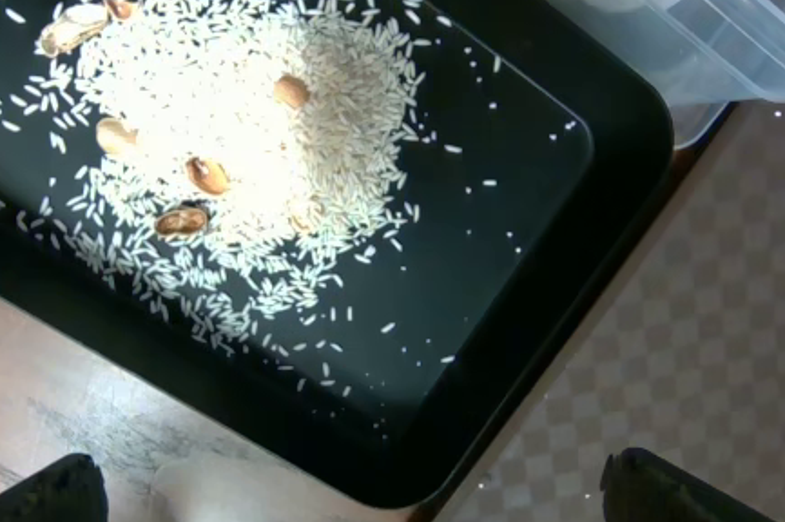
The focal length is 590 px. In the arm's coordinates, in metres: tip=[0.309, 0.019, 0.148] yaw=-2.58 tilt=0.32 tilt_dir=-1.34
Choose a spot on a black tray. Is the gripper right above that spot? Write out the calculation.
Black tray: at (385, 439)
Going straight down, the gripper lands at: (307, 299)
Offset right in the image ≈ 0.035 m
Offset up in the image ≈ -0.063 m
Image right, in the arm's axes = (cos(yaw), sin(yaw)) = (cos(-2.58), sin(-2.58)) = (-0.846, -0.533)
Image up, in the arm's axes = (-sin(yaw), cos(yaw)) = (0.533, -0.846)
Move = offset right · image right + offset up · image up = 0.035 · (-0.846, -0.533) + (-0.063) · (0.533, -0.846) = (-0.063, 0.035) m
New position = tip + move = (0.309, 0.019) + (-0.063, 0.035) = (0.246, 0.054) m
Distance to move = √((-0.063)² + 0.035²) = 0.072 m
Lined up (within 0.02 m)? 0.072 ≥ 0.02, so no
